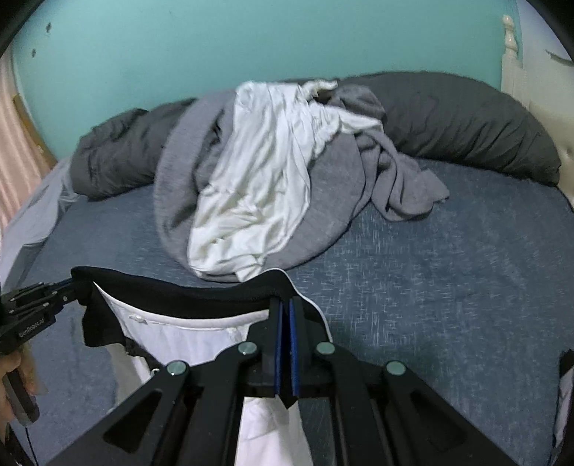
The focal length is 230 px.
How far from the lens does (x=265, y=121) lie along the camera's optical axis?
0.377 meters

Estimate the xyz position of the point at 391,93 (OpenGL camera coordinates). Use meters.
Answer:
(0.246, 0.333, -0.421)

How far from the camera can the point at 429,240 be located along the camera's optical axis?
33.2 centimetres

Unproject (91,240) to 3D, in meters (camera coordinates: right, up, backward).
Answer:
(-0.587, -0.012, -0.494)

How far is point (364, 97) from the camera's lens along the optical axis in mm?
401

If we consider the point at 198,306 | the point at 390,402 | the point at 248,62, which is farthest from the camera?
the point at 248,62

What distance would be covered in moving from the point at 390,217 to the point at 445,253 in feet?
0.393

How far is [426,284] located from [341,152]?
0.904 feet

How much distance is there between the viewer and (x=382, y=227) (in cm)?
36.9

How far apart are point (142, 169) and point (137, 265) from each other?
0.313 meters

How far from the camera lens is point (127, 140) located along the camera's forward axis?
0.541 meters

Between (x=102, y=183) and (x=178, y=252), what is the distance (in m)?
0.540

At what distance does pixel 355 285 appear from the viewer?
307mm

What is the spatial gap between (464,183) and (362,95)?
11.89 inches

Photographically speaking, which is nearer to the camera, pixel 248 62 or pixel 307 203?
pixel 307 203

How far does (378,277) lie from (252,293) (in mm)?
241

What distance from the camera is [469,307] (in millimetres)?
238

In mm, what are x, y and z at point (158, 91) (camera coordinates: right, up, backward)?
(-546, 618, -717)

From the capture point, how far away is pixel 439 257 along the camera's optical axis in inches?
12.07

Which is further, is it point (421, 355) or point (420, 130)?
point (420, 130)

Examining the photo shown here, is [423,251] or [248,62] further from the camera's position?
[248,62]

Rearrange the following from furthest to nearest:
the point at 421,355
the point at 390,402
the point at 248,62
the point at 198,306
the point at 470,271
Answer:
1. the point at 248,62
2. the point at 470,271
3. the point at 421,355
4. the point at 198,306
5. the point at 390,402

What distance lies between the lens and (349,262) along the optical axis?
0.335 meters
